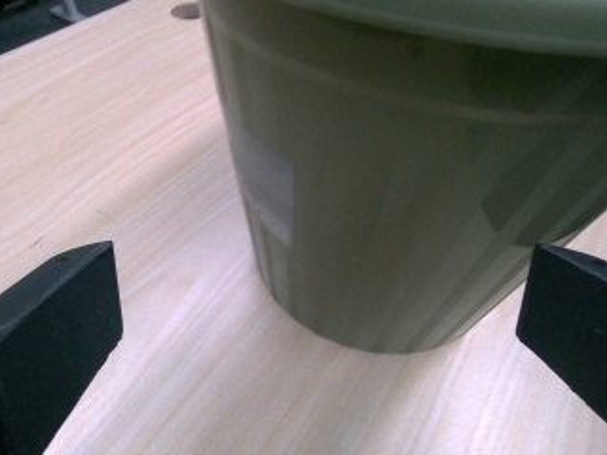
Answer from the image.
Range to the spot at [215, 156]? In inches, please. I'd estimate 13.1in.
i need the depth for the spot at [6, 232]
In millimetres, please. 274mm or so.
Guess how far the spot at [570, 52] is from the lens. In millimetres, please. Approximately 84mm.
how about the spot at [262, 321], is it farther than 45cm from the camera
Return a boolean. False
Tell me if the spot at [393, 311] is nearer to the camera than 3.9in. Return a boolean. False
